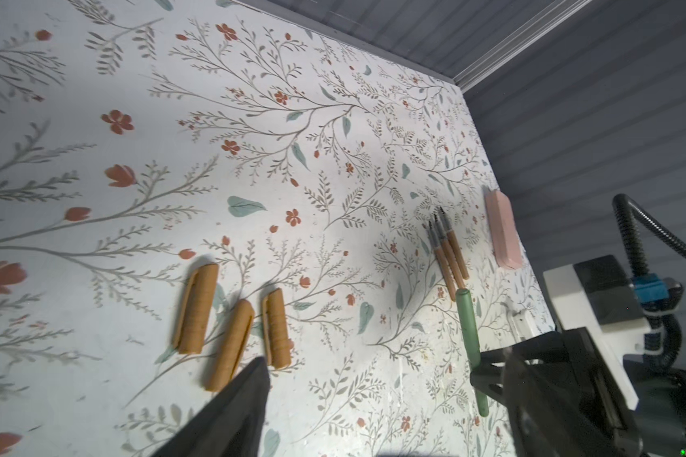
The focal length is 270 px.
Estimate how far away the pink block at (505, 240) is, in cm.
55.0
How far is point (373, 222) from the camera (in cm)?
34.7
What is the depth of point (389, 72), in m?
0.492
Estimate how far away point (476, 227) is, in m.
0.546
